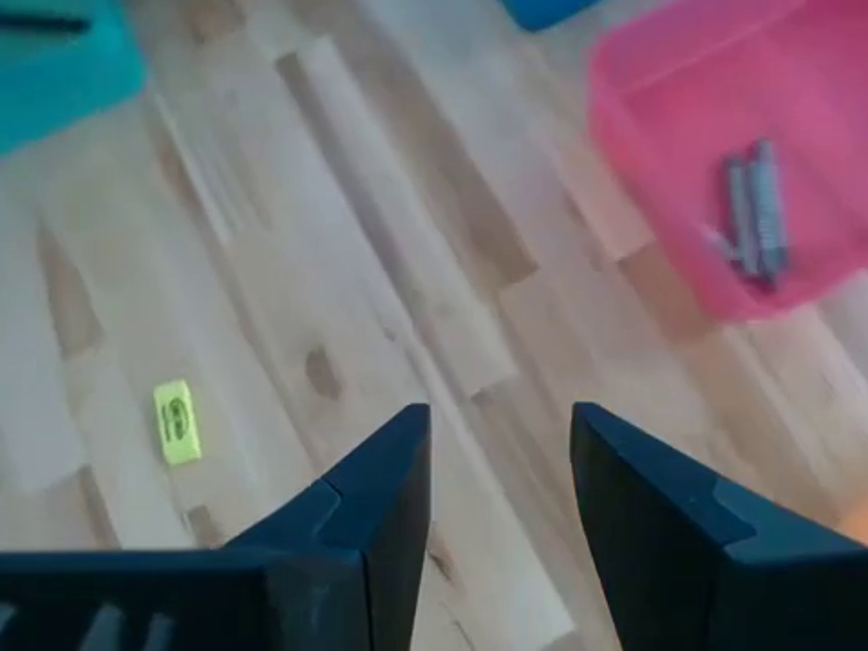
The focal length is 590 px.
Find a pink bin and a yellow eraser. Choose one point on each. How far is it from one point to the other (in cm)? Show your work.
Pink bin: at (865, 80), depth ≈ 39.0 cm
Yellow eraser: at (174, 396), depth ≈ 36.8 cm
Difference in the image plane ≈ 49.9 cm
Depth difference = 39.0 - 36.8 = 2.2 cm
Straight-line distance = sqrt(difference in the image plane^2 + depth difference^2) = sqrt(49.9^2 + 2.2^2) = 49.9 cm
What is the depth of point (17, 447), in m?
0.369
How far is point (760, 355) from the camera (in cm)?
35.7
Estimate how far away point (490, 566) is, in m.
0.339
